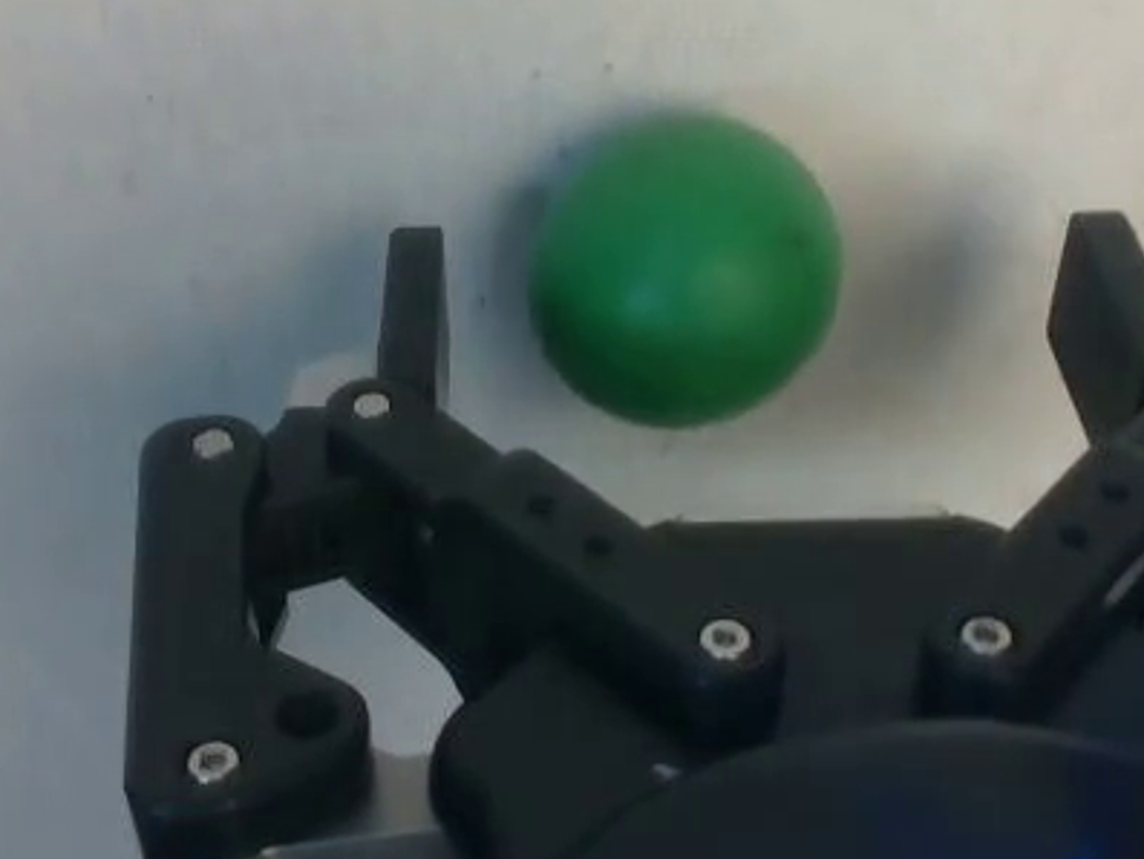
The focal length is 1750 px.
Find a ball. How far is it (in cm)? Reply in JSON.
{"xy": [684, 289], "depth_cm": 22.1}
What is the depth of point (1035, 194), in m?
0.258
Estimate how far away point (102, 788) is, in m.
0.334
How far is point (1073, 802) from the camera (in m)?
0.116
